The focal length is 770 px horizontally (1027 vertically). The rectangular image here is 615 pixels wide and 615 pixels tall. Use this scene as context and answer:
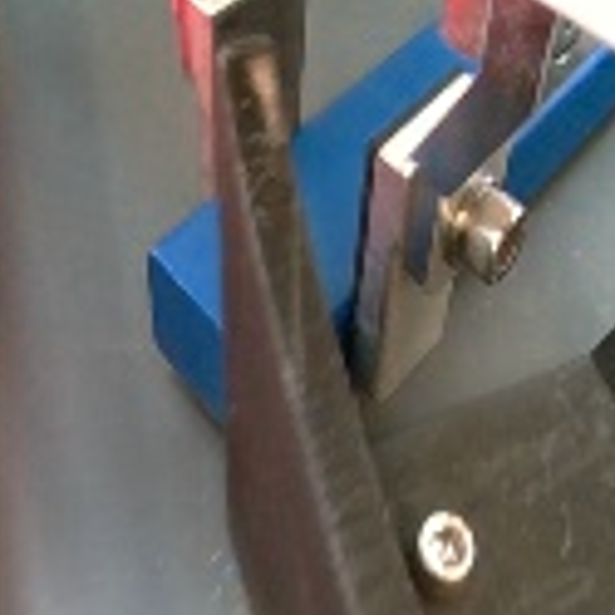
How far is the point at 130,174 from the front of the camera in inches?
7.25

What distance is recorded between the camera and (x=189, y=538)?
0.137m

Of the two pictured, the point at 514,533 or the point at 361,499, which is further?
the point at 514,533

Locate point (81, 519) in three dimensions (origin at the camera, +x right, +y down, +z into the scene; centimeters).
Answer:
(-4.2, 2.9, 13.7)

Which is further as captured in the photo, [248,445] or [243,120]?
[248,445]

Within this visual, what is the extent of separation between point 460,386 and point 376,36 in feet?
0.294

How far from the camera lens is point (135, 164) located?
0.610 feet

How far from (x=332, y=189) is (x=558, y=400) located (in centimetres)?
5.5

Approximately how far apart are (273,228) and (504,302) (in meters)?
0.100

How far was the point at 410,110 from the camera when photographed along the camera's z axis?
125mm

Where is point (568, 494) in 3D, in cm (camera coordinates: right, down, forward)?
(4.7, 2.6, 14.0)

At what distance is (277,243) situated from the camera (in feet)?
0.274

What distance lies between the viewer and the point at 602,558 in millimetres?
134

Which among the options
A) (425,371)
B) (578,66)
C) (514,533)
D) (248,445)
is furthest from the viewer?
(578,66)

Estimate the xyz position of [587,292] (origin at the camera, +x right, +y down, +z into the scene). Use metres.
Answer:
(0.062, -0.002, 0.175)

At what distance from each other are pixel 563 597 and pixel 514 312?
54 millimetres

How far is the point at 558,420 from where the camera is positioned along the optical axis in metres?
0.148

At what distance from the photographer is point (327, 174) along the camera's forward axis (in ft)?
0.538

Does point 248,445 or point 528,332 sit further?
point 528,332

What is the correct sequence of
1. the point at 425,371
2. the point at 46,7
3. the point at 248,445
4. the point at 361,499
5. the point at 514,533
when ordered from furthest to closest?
the point at 46,7, the point at 425,371, the point at 514,533, the point at 248,445, the point at 361,499

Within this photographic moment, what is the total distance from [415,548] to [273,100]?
0.219ft

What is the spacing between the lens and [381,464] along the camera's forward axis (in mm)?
141
